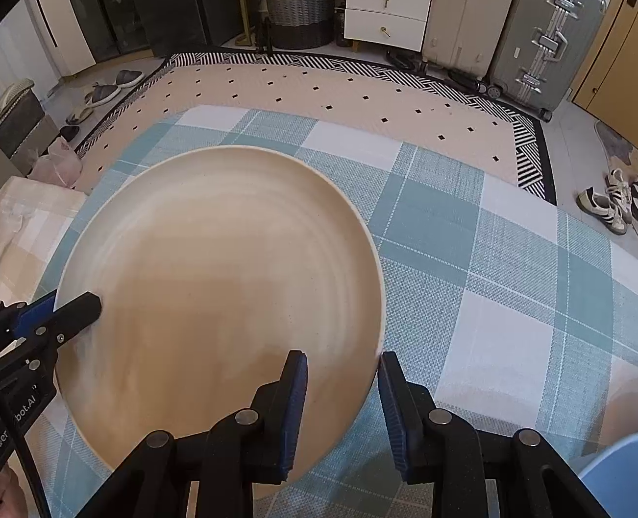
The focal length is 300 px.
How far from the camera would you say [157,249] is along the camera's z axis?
0.166 metres

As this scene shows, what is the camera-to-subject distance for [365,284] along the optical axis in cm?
14.2

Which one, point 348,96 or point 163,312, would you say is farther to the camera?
point 348,96

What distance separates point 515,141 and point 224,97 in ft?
4.145

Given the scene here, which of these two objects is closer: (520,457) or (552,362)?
(520,457)

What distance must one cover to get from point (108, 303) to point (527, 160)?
1304 mm

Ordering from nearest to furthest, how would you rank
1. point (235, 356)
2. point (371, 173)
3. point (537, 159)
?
point (235, 356) → point (371, 173) → point (537, 159)

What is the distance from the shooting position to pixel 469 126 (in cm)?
101.8

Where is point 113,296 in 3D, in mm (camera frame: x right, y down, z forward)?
(-130, 20, 156)

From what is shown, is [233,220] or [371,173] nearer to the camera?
[233,220]

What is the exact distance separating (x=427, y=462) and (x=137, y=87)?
79.68 inches

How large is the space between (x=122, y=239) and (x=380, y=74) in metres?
1.400

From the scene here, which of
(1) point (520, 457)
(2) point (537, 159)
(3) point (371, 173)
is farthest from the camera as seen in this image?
(2) point (537, 159)

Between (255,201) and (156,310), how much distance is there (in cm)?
8.5

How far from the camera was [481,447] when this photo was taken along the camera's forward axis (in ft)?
0.194

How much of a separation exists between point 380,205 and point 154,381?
0.187 meters

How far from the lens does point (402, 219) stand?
0.207 metres

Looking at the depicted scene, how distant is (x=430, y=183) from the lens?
8.76 inches

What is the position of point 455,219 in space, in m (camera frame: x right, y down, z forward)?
(0.101, -0.031, 0.208)

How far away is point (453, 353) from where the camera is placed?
0.165 metres

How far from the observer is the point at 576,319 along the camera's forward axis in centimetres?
16.9

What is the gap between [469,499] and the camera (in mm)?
40

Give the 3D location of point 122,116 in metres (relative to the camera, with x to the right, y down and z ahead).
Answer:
(-1.040, -0.771, 1.203)
